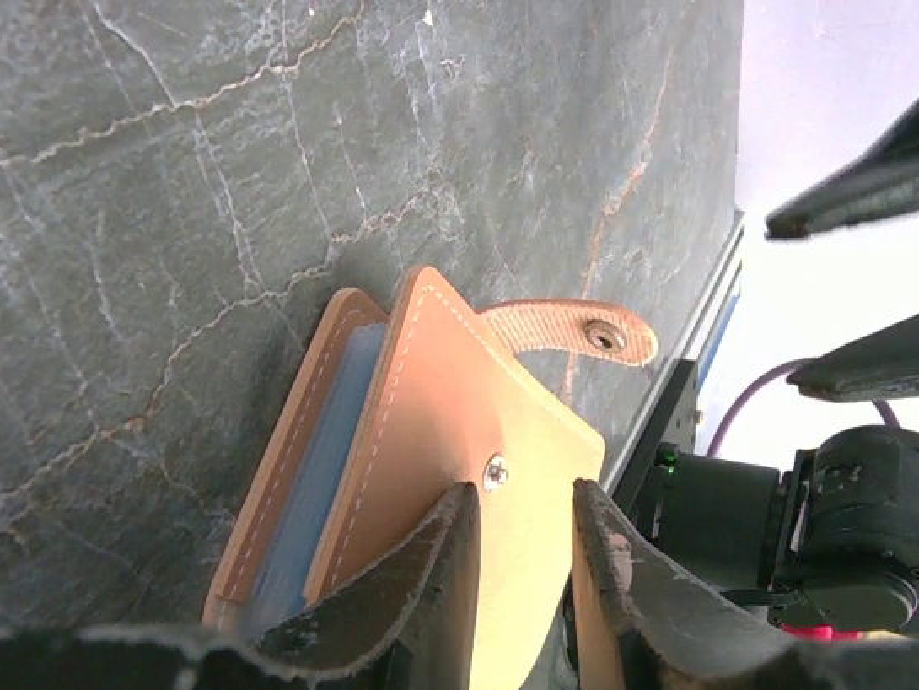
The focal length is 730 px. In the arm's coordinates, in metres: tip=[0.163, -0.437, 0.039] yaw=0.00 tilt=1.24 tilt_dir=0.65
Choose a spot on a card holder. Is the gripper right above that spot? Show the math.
Card holder: pixel (457, 420)
Spot straight below the gripper: (393, 477)
Gap right in the image ≈ -0.008 m (measured in the arm's xy plane; from this camera angle, the point appears right of the landing spot)
Gap up in the image ≈ 0.017 m
Image right, in the arm's axes = (cos(yaw), sin(yaw)) = (cos(0.00), sin(0.00)) = (1.000, 0.000)
Image up, in the arm's axes = (-sin(yaw), cos(yaw)) = (0.000, 1.000)
Move = gap right × image right + gap up × image up = -0.008 × (1.000, 0.000) + 0.017 × (0.000, 1.000) = (-0.008, 0.017) m
Target = tip + move = (0.163, -0.437) + (-0.008, 0.017) = (0.155, -0.420) m
Length of the move = √((-0.008)² + 0.017²) = 0.019 m
Lined up (within 0.02 m)? 0.019 < 0.02, so yes
